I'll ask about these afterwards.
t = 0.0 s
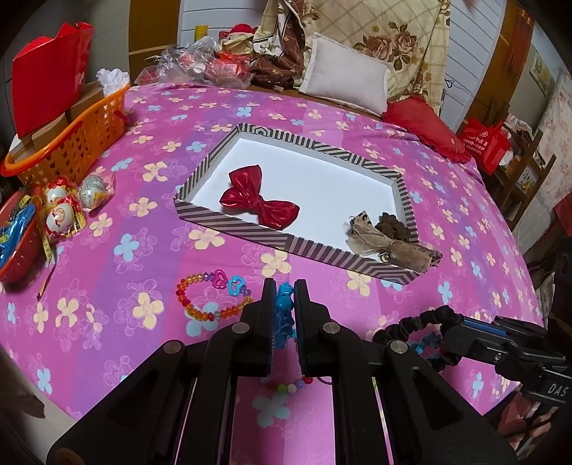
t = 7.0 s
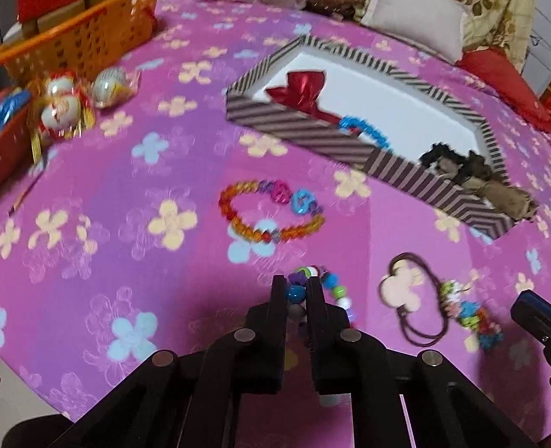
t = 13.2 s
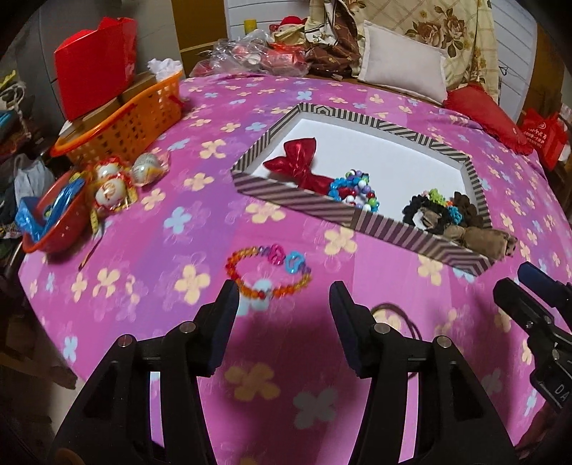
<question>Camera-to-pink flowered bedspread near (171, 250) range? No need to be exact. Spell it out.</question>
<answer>Twenty-two centimetres</answer>
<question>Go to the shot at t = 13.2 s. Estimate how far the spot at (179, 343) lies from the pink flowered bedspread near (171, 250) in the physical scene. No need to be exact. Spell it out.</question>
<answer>Eighteen centimetres</answer>
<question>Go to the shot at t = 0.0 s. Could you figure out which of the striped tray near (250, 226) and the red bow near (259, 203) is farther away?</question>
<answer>The red bow</answer>
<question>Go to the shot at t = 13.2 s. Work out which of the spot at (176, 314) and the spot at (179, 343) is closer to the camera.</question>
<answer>The spot at (179, 343)</answer>
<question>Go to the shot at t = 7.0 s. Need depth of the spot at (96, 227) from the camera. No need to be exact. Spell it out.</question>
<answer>Eighteen centimetres</answer>
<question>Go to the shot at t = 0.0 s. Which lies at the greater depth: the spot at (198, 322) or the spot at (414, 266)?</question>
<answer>The spot at (414, 266)</answer>
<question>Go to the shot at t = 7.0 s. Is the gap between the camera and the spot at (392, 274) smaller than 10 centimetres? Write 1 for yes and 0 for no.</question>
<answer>0</answer>
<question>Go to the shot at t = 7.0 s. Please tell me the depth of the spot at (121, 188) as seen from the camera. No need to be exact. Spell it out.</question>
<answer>Twenty centimetres</answer>
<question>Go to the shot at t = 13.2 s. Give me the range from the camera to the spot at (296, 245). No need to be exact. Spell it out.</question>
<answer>Twenty-two centimetres</answer>
